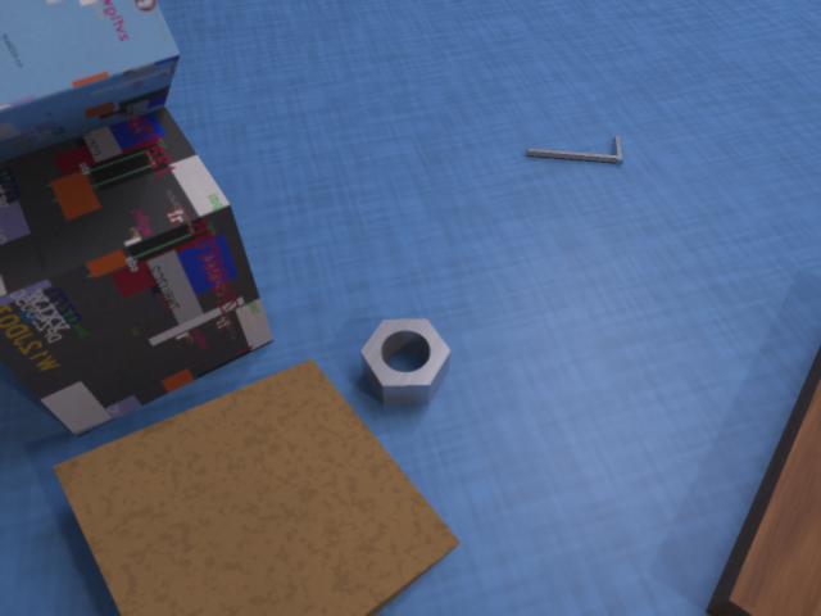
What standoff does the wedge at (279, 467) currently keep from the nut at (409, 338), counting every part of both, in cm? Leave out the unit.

1

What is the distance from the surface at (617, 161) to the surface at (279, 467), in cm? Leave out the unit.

25

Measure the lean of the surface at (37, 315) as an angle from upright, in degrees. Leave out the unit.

0

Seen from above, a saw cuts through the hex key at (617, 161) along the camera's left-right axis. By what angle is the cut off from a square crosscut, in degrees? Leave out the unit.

83

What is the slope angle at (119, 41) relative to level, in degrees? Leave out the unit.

50

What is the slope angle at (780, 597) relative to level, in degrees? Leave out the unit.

0

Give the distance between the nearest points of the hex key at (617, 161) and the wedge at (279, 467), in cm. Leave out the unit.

17

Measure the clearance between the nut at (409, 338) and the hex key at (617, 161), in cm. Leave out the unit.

14

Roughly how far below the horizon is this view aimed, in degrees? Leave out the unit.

53

